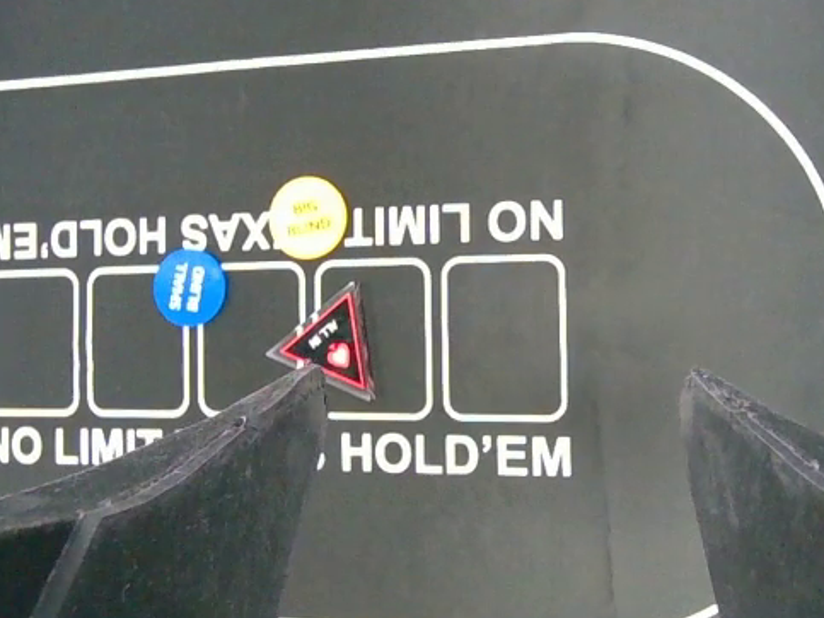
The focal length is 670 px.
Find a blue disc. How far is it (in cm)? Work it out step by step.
Position in the image: (188, 284)
Endpoints: (190, 250), (190, 325)
Span in the image = 325 - 250 = 75 px
Real span ~ 4.7 cm
Distance = focal length * real span / span in the image = 670 * 4.7 / 75 = 42.0 cm
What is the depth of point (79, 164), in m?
0.433
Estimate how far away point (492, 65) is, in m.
0.391
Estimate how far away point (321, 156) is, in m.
0.407
